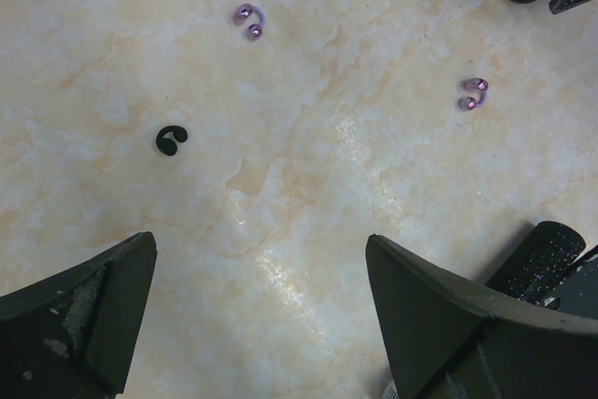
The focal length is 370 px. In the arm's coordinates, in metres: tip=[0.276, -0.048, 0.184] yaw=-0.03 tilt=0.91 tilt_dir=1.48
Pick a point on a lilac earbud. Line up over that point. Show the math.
Lilac earbud: at (245, 9)
Where the gripper would land: (240, 227)
Offset right in the picture ≈ 0.001 m
Offset up in the picture ≈ 0.186 m
Picture right, in the arm's axes = (cos(yaw), sin(yaw)) = (cos(-0.03), sin(-0.03)) = (1.000, -0.030)
Picture up, in the arm's axes = (-sin(yaw), cos(yaw)) = (0.030, 1.000)
Move = offset right × picture right + offset up × picture up = 0.001 × (1.000, -0.030) + 0.186 × (0.030, 1.000) = (0.007, 0.186) m
New position = tip + move = (0.276, -0.048) + (0.007, 0.186) = (0.283, 0.138) m
Length of the move = √(0.007² + 0.186²) = 0.186 m
Lined up before the move (within 0.02 m)? 0.186 ≥ 0.02, so no
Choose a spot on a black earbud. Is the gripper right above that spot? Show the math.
Black earbud: at (167, 146)
Where the gripper would land: (240, 227)
Offset right in the picture ≈ -0.062 m
Offset up in the picture ≈ 0.067 m
Picture right, in the arm's axes = (cos(yaw), sin(yaw)) = (cos(-0.03), sin(-0.03)) = (1.000, -0.030)
Picture up, in the arm's axes = (-sin(yaw), cos(yaw)) = (0.030, 1.000)
Move = offset right × picture right + offset up × picture up = -0.062 × (1.000, -0.030) + 0.067 × (0.030, 1.000) = (-0.060, 0.069) m
New position = tip + move = (0.276, -0.048) + (-0.060, 0.069) = (0.216, 0.021) m
Length of the move = √((-0.060)² + 0.069²) = 0.091 m
Lined up (within 0.02 m)? 0.091 ≥ 0.02, so no
